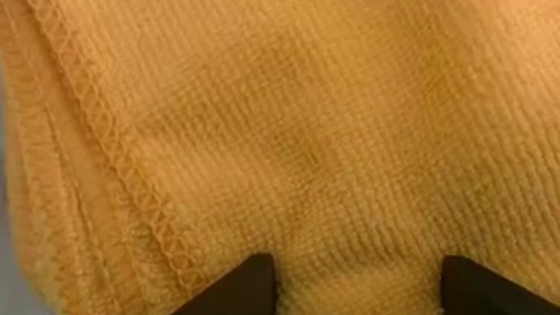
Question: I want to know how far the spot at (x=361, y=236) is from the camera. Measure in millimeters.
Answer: 100 millimeters

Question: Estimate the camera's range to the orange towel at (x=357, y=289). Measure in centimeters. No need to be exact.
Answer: 10 centimeters

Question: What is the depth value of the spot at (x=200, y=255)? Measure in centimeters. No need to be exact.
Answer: 10 centimeters

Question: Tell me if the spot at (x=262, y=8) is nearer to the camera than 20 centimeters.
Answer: Yes

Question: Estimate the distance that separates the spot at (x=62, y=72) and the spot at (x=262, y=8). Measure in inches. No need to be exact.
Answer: 2 inches

